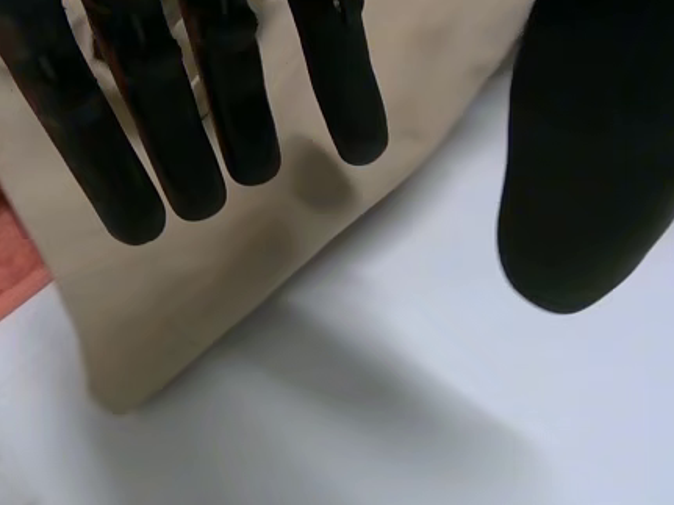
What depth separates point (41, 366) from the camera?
204 mm

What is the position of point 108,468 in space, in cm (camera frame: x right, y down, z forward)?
(-6.9, 6.5, 18.0)

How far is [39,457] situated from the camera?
0.18 m

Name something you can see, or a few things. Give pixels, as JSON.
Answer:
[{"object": "tan cloth", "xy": [174, 282]}]

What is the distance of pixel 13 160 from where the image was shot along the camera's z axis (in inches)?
9.45

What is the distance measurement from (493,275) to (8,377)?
17.0 cm

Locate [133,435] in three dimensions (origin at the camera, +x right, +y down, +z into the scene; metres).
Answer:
(-0.063, 0.057, 0.186)

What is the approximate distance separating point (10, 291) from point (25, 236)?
0.99 inches

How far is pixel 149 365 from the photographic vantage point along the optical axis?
19.6cm

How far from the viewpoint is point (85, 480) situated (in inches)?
7.00

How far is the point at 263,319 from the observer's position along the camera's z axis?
0.21 meters

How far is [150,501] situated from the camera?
174mm

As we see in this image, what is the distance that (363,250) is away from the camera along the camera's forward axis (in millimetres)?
227
